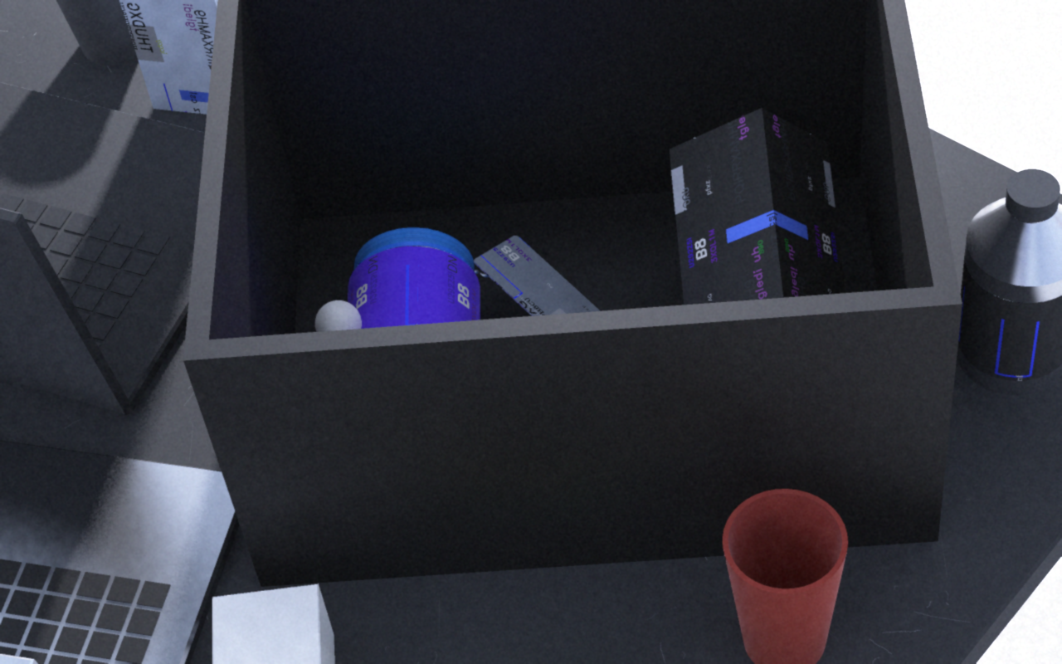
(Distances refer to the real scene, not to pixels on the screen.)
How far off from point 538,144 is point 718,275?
19.4 cm

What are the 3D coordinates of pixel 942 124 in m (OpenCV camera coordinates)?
(0.440, -0.222, 2.372)

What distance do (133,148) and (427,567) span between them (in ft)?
1.354

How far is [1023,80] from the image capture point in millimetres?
2402

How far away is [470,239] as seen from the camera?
4.816 feet

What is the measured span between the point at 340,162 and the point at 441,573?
0.981ft

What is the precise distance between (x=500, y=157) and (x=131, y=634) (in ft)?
1.293

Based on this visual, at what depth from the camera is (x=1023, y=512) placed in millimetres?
1301

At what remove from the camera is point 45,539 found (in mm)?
1336

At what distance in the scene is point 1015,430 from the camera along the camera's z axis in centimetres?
133.8

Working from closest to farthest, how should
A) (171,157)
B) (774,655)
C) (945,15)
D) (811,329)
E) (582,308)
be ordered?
(811,329)
(774,655)
(582,308)
(171,157)
(945,15)

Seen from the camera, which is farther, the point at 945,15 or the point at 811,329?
the point at 945,15

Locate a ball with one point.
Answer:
(338,317)

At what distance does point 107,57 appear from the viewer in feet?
5.246

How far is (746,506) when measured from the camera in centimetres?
119.8

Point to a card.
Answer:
[531,280]

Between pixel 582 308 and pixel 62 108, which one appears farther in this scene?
pixel 62 108

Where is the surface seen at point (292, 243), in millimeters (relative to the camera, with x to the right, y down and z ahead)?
(-156, -58, 1447)

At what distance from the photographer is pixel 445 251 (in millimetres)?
1371
